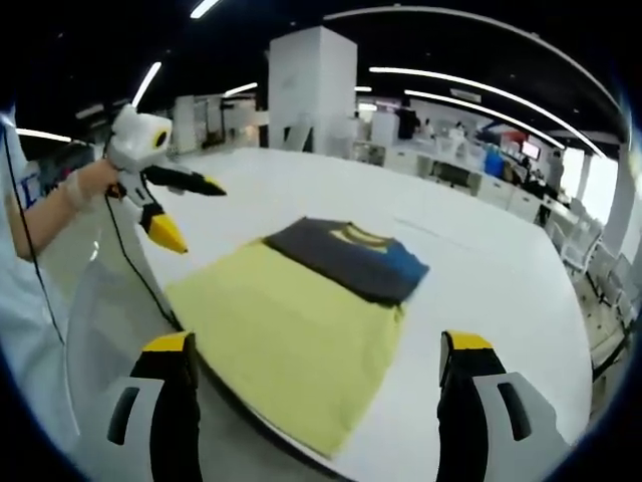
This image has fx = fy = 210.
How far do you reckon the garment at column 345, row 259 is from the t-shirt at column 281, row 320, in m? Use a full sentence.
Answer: Going straight from the garment at column 345, row 259 to the t-shirt at column 281, row 320 covers 0.18 m.
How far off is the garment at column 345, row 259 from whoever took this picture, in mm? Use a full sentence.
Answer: In camera coordinates, the garment at column 345, row 259 has a depth of 420 mm.
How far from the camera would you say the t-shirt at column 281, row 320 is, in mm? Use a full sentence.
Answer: The t-shirt at column 281, row 320 lies at roughly 295 mm from the camera.
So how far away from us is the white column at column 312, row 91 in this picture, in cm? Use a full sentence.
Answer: In camera coordinates, the white column at column 312, row 91 has a depth of 241 cm.
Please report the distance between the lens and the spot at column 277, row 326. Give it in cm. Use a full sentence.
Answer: The depth of the spot at column 277, row 326 is 29 cm.
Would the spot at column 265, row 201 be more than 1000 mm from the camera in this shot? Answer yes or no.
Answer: no
